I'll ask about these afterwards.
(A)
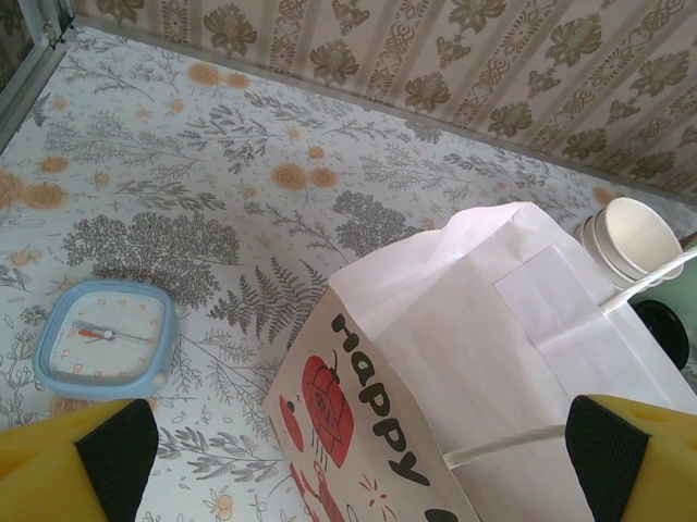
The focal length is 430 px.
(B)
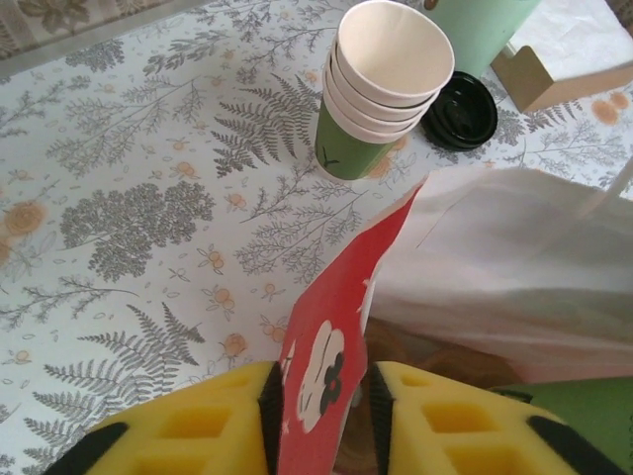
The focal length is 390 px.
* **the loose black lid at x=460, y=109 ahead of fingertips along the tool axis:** 402 mm.
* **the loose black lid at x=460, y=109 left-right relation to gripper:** Right.
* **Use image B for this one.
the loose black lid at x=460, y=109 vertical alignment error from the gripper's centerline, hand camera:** Up: 11 mm.
